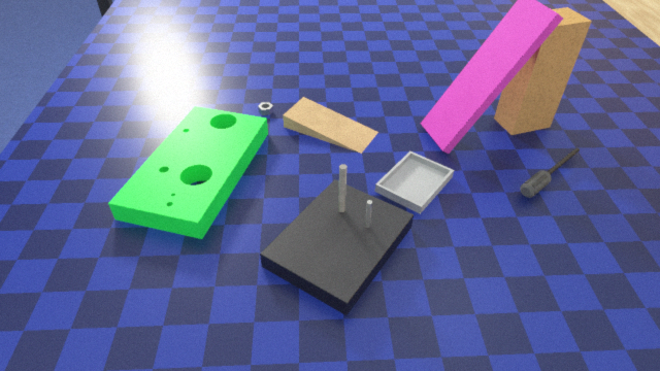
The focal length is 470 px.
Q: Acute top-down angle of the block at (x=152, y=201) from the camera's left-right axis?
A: Around 75 degrees
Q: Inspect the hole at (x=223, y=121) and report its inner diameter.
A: Around 36 millimeters
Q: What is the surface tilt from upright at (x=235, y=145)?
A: Around 90 degrees
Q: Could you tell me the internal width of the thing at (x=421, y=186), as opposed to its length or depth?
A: Around 57 millimeters
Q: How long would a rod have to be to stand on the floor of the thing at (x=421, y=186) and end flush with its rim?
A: Around 8 millimeters
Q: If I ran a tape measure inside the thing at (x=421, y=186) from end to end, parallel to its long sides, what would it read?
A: Around 77 millimeters
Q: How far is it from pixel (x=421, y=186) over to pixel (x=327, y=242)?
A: Around 160 millimeters
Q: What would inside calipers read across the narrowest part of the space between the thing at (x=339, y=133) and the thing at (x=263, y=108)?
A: Around 35 millimeters
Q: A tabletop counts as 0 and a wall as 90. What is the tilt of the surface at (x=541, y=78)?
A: Around 90 degrees
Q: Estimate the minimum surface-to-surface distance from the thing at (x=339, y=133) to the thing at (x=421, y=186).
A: Around 56 millimeters
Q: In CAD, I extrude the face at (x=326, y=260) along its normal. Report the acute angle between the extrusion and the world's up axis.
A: Around 0 degrees
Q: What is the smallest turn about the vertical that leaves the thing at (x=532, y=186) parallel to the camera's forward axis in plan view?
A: Around 48 degrees
